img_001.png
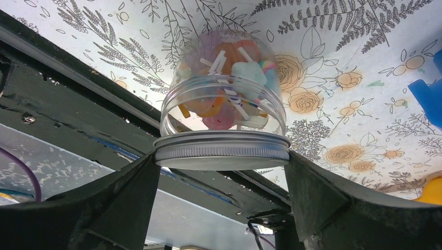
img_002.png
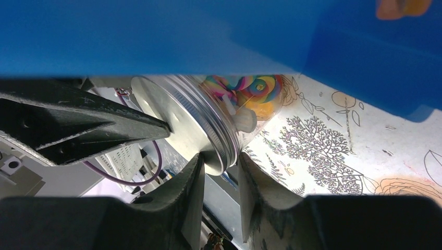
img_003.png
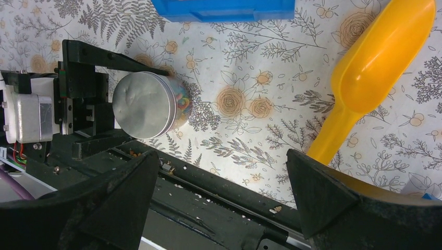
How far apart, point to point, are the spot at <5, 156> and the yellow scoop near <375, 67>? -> I'd say 66.5 cm.
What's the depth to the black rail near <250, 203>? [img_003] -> Its depth is about 34.5 cm.
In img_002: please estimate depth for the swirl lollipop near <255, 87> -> The camera is 12.6 cm from the swirl lollipop near <255, 87>.
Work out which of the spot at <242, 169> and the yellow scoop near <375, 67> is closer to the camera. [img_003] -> The closer one is the yellow scoop near <375, 67>.
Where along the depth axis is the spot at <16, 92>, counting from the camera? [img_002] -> Somewhere near 10.9 cm.
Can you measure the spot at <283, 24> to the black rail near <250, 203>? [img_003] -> Estimated: 25.5 cm.
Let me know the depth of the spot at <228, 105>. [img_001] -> 12.6 cm or so.
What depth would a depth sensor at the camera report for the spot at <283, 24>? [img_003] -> 27.6 cm or so.
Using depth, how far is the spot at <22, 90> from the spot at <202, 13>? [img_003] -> Somewhere around 18.8 cm.
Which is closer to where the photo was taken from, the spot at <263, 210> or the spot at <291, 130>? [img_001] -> Looks like the spot at <291, 130>.
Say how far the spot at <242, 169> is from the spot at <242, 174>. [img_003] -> Somewhere around 0.7 cm.
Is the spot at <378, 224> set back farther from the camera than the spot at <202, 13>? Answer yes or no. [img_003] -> no
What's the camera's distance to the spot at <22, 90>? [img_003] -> It's roughly 18.4 cm from the lens.
